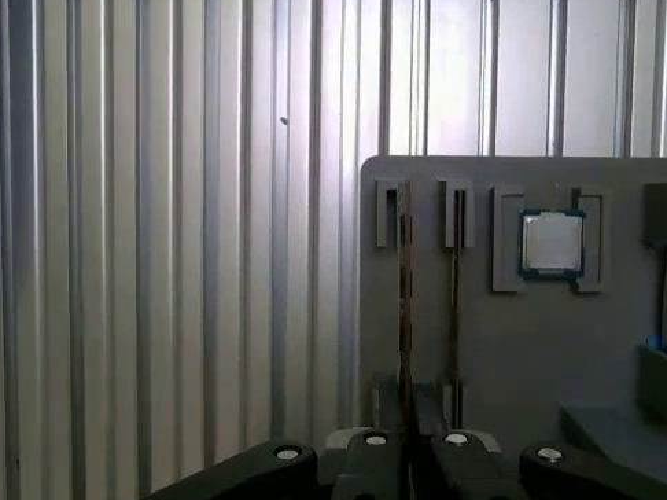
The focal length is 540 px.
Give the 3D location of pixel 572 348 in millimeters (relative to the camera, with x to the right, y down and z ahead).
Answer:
(137, 56, 304)

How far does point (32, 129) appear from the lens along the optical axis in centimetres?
32.0

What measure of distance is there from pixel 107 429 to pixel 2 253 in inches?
4.77

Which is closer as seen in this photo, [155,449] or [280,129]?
[280,129]

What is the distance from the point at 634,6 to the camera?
0.293 meters

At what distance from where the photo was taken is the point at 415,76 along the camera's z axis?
304mm

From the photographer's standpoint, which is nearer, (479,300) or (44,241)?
(479,300)

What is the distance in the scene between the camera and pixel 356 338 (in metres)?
0.318

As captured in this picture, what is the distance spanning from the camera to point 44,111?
1.045ft

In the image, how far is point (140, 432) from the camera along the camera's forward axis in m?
0.333

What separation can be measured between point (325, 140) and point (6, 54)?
0.191 m

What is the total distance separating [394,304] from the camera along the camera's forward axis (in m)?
0.308

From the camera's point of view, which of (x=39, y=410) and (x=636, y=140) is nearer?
(x=636, y=140)

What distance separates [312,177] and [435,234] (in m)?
0.077

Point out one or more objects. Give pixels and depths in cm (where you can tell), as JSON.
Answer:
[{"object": "processor chip", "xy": [552, 243], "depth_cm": 28.8}, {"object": "ram", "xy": [405, 294]}, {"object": "grey holder", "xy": [542, 377], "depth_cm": 30.7}]

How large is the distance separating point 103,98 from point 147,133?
0.107 feet

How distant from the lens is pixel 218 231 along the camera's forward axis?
31.8 cm

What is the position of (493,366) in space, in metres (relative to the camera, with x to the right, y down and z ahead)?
(0.092, 0.066, 0.308)
